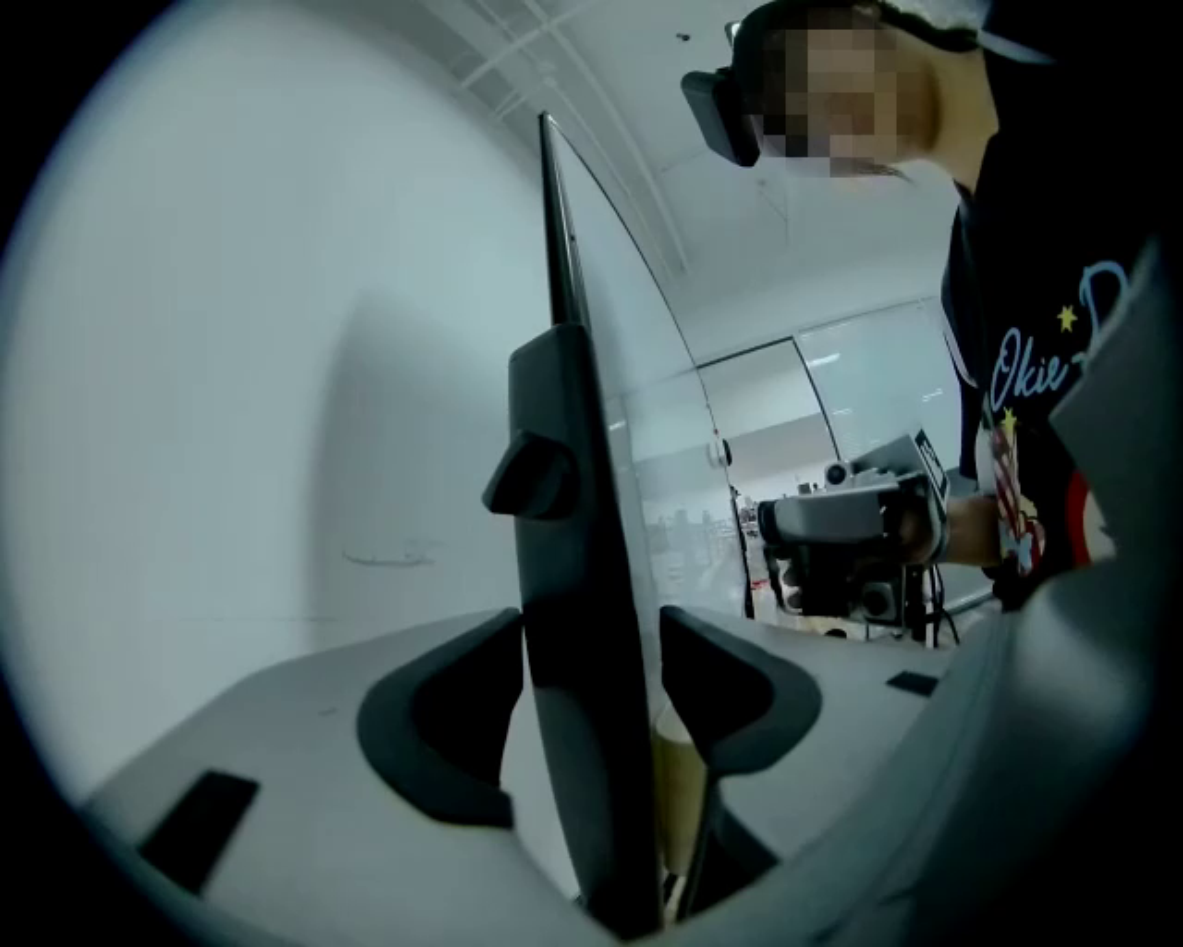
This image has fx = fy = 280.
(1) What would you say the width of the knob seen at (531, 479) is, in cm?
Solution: 2.9 centimeters
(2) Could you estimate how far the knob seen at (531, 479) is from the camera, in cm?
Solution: 9.4 centimeters
